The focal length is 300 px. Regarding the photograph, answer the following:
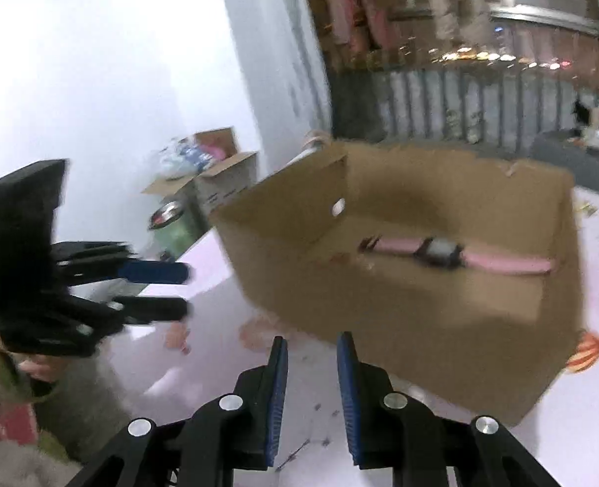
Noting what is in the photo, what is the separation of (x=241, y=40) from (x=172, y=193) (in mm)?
763

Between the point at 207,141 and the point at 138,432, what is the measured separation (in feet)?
5.544

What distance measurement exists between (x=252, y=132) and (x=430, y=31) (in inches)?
61.17

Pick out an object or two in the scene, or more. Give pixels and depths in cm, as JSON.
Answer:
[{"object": "metal railing", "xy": [510, 92], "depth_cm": 154.3}, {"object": "open cardboard box", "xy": [412, 333], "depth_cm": 17.1}, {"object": "pink-strapped watch", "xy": [442, 251], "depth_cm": 30.9}]

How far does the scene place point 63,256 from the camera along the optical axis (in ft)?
0.669

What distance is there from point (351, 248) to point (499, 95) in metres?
2.115

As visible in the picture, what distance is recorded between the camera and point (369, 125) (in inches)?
89.59

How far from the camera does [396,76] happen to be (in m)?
2.074

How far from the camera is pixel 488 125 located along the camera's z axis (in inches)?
70.63

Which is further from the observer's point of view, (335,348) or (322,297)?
(335,348)

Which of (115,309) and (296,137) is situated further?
(296,137)

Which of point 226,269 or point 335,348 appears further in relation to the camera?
point 226,269

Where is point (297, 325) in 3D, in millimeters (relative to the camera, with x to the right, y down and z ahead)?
(-2, 75, 275)

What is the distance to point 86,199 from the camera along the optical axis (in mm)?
1292

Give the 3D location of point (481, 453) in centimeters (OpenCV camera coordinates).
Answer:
(4.4, 5.0, 5.0)

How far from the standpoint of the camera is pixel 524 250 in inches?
10.79

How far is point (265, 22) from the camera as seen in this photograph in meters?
1.156

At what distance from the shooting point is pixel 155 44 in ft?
4.176
